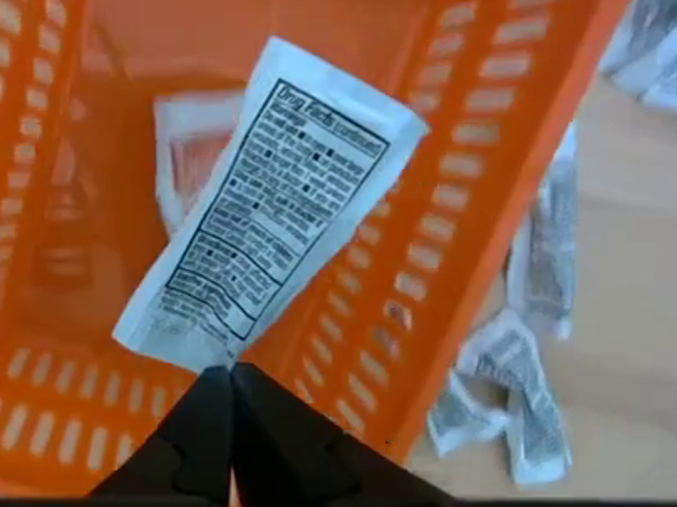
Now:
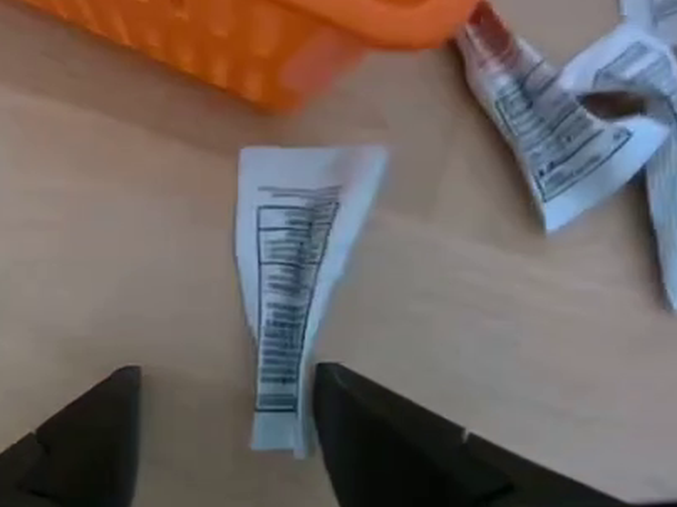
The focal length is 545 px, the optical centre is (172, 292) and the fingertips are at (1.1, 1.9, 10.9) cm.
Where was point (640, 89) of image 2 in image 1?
[506, 378]
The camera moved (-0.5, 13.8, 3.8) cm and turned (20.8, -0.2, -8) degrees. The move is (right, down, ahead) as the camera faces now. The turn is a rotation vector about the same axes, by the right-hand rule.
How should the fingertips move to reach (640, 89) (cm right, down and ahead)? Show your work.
Match in image 1: (506, 378)
Lens distortion: small
Without the rotation = (506, 378) rotated by (-20.8, 0.2, 8) degrees = (529, 661)
Shift in y = 661 - 89 = 572 px
Pixels from centre = 661 - 292 = 369 px
Depth = (focal length * move down - pixels from centre * move ahead) / shift = (545 * 13.8 - 369 * 3.8) / 572 = (7521 - 1402.2) / 572 = 6118.8 / 572 = 10.7 cm
Right of the camera = (x - centre x) * depth / focal length = (640 - 172) * 10.7 / 545 = 9.2 cm
Down from the camera = (y - centre y) * depth / focal length = (89 - 292) * 10.7 / 545 = -4.0 cm
From the fingertips = (right, down, depth) - fingertips = (9.2, -4.0, 10.7) - (1.1, 1.9, 10.9) = (8.1, -5.9, -0.2) cm
Would closing now pinch that exact spot? no
